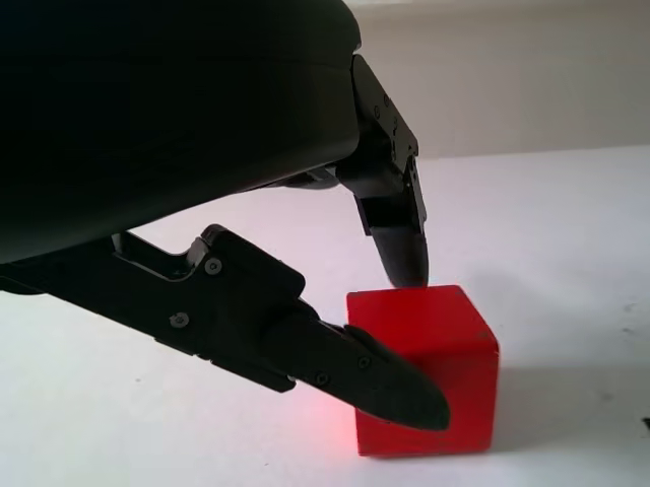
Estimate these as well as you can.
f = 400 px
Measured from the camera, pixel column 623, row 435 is 14.2 centimetres away.
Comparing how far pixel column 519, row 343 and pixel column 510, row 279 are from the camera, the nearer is pixel column 519, row 343.
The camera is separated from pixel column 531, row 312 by 20.1 centimetres.
